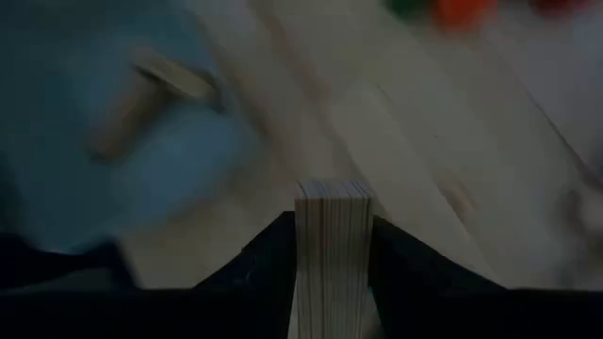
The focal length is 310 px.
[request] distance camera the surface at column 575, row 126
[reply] 22 centimeters
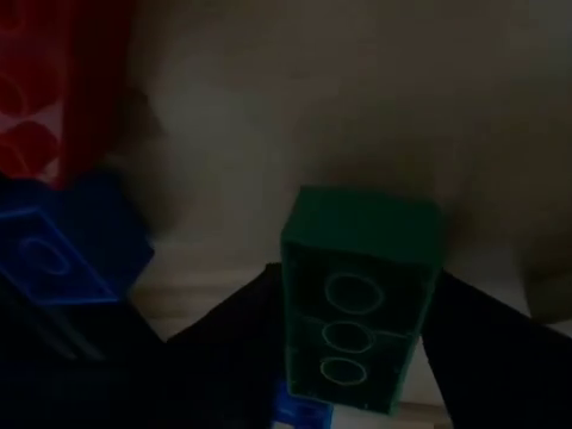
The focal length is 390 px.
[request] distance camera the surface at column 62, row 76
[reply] 7 centimeters
